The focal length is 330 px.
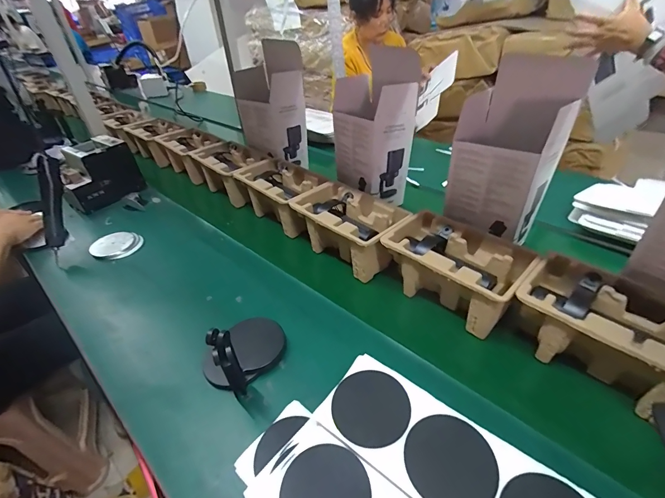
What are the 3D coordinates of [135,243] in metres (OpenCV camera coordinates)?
(-0.471, -0.013, 0.792)

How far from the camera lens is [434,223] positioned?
0.63 m

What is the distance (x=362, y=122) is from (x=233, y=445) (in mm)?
659

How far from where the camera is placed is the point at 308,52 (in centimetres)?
220.7

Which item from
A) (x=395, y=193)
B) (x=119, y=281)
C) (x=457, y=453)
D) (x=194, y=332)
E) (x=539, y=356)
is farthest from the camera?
(x=395, y=193)

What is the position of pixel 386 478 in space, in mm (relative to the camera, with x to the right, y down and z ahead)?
(58, 245, 355)

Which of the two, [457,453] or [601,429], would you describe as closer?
[457,453]

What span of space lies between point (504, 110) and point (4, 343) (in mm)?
1332

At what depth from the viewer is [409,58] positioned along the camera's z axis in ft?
2.98

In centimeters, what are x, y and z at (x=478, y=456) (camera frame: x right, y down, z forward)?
(16.0, 22.6, 36.2)

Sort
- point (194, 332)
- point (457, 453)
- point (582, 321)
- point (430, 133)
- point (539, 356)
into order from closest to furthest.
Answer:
1. point (457, 453)
2. point (582, 321)
3. point (539, 356)
4. point (194, 332)
5. point (430, 133)

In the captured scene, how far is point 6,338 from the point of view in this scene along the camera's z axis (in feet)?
2.87

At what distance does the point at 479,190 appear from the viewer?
64.3 cm

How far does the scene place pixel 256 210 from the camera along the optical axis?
871 mm

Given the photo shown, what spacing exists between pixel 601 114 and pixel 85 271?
1411 millimetres

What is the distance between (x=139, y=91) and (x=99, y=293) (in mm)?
2225

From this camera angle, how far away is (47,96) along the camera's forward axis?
1855mm

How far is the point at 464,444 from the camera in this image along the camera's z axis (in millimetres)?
371

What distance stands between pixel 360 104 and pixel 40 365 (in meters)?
1.15

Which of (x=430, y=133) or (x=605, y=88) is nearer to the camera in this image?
(x=605, y=88)

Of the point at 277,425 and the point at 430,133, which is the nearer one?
the point at 277,425

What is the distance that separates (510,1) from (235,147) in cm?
168.3

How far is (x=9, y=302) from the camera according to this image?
93.0cm
